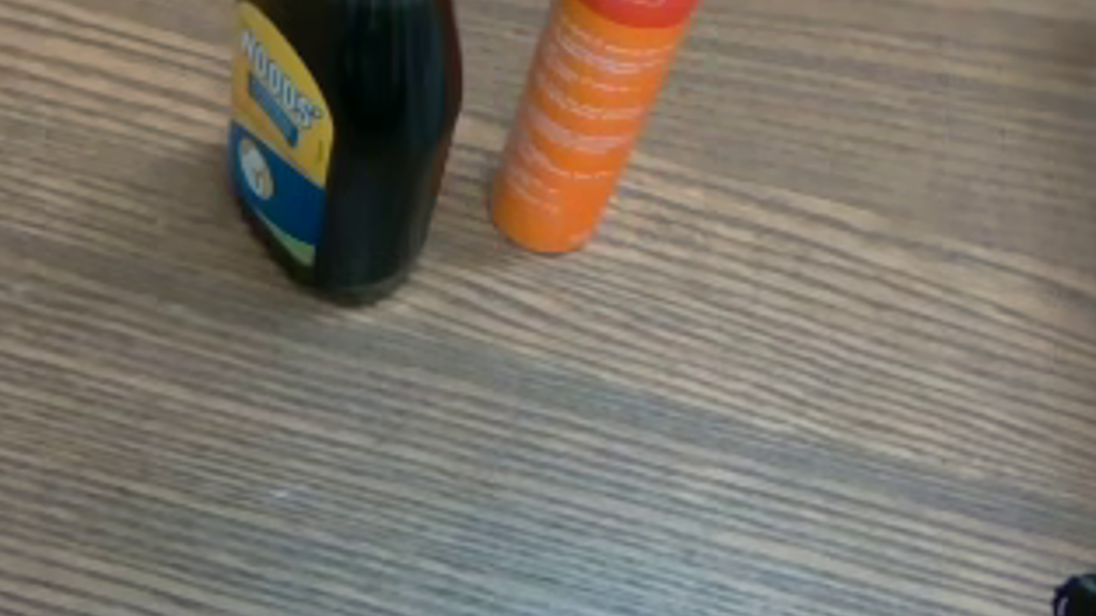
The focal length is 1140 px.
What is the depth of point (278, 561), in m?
0.214
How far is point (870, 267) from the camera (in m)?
0.291
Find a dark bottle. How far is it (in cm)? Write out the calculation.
Pixel: (348, 54)
Opposite edges: (239, 15), (452, 28)
Size in the image = √((452 − 239)² + (28 − 15)²) = 213 px
Physical size ≈ 4.0 cm
Depth = focal length × physical size / size in the image = 1140 × 4.0 / 213 = 21.4 cm
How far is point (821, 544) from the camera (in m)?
0.239
